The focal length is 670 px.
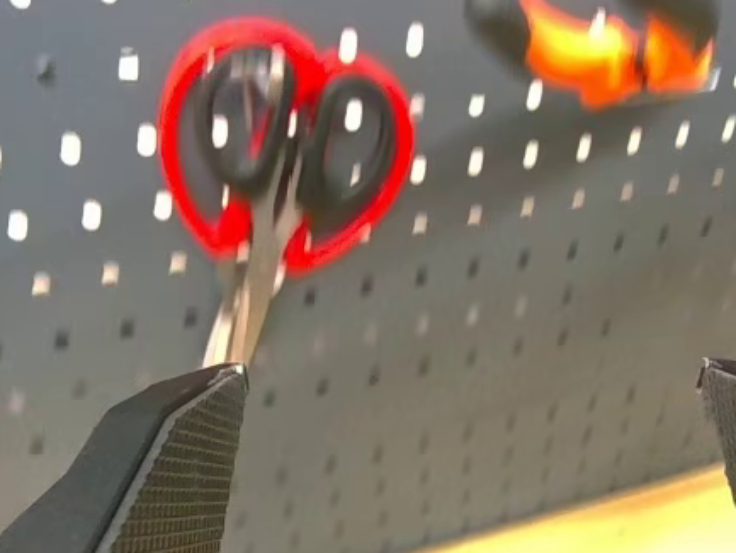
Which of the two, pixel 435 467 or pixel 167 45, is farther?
pixel 435 467

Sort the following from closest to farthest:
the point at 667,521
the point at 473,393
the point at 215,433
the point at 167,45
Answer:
the point at 215,433, the point at 167,45, the point at 473,393, the point at 667,521

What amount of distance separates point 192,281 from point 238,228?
3.4 cm

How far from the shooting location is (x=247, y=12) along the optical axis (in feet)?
0.71

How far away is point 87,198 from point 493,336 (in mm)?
176

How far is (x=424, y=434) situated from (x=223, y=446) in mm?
246

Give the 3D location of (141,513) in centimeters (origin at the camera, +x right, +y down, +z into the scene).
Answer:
(-2.3, 2.4, 6.7)

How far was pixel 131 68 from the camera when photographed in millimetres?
219

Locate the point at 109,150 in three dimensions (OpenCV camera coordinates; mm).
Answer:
(-84, -41, 229)

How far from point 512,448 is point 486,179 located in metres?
0.16

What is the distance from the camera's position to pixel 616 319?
319 mm

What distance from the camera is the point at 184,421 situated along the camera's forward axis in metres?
0.08

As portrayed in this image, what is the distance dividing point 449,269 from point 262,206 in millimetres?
87

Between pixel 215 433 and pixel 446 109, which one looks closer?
pixel 215 433

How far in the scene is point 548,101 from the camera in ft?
0.83

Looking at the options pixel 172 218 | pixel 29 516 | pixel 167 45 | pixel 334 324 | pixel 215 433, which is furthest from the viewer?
pixel 334 324

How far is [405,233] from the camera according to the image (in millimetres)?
268

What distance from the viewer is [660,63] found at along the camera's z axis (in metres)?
0.22

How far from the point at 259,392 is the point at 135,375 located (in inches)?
1.99

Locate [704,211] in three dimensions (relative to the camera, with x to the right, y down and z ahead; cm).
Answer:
(15.4, -3.0, 29.8)

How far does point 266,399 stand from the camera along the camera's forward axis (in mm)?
295

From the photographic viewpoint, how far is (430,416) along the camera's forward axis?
324mm

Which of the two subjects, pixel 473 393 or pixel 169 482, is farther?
pixel 473 393
